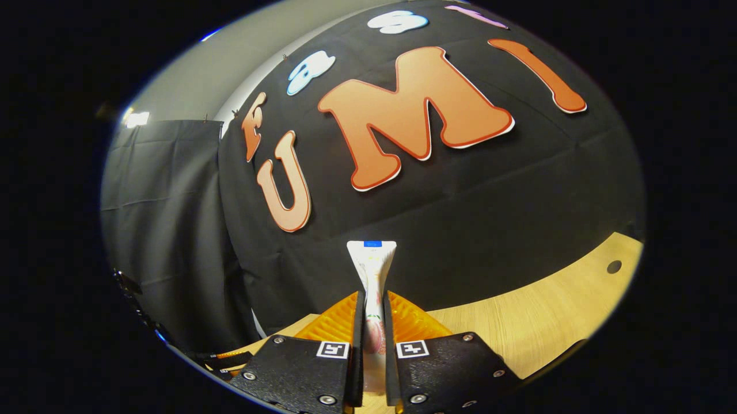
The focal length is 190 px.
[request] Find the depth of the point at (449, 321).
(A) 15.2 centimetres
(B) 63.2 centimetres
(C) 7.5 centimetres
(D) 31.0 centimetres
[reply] D
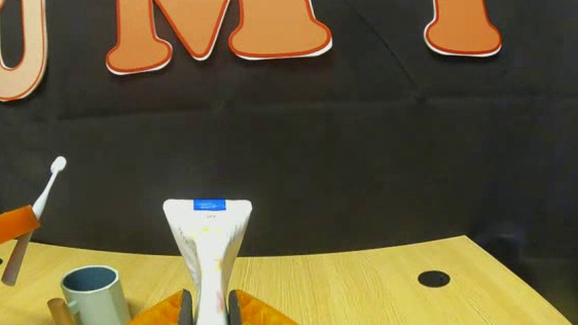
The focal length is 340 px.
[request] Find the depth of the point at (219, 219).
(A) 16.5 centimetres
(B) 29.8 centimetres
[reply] A
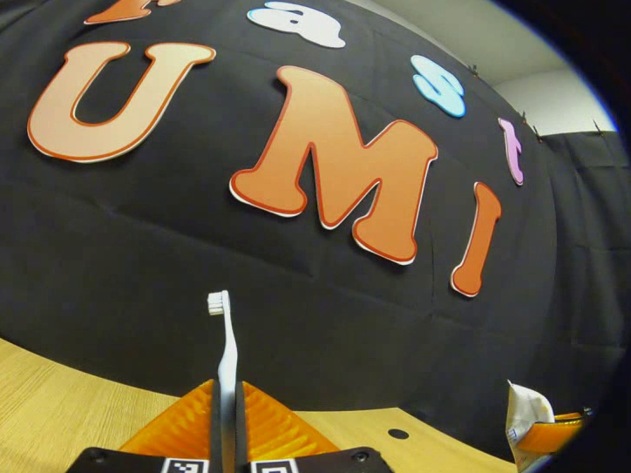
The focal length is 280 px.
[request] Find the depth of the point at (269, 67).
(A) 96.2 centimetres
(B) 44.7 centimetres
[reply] B
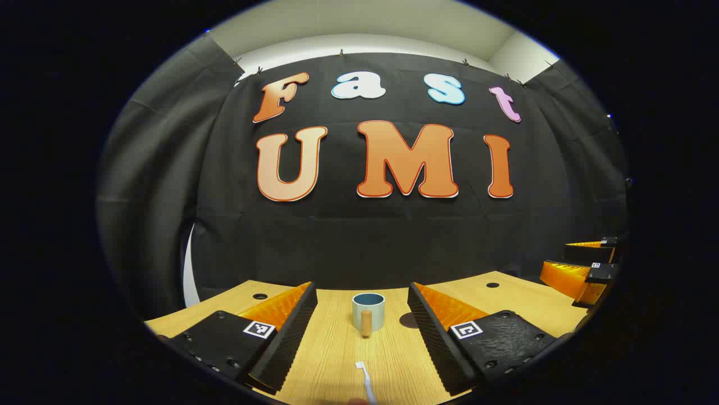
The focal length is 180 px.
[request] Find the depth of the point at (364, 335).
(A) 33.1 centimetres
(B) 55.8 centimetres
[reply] A
